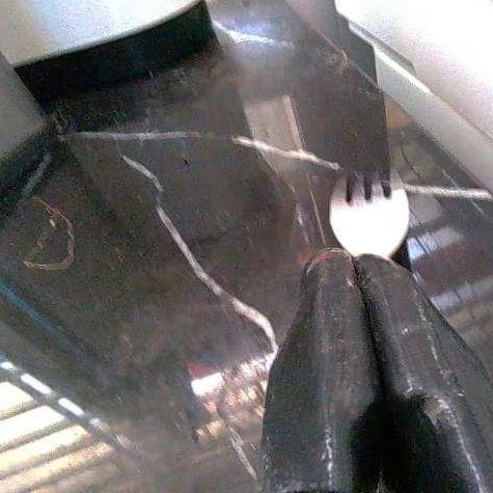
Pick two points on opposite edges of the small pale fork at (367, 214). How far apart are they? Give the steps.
Actual size ≈ 2.8 cm
Edge pixels: (329, 214), (409, 214)
Size in pixels = 409 − 329 = 80 px
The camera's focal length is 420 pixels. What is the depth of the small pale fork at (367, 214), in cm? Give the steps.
Depth = focal length × actual size ÷ size in pixels = 420 × 2.8 ÷ 80 = 14.7 cm
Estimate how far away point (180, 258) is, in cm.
15.6
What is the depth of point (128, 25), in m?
0.298
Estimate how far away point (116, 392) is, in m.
0.122
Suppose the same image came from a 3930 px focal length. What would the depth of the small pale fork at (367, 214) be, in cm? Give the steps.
Depth = focal length × actual size ÷ size in pixels = 3930 × 2.8 ÷ 80 = 137.6 cm
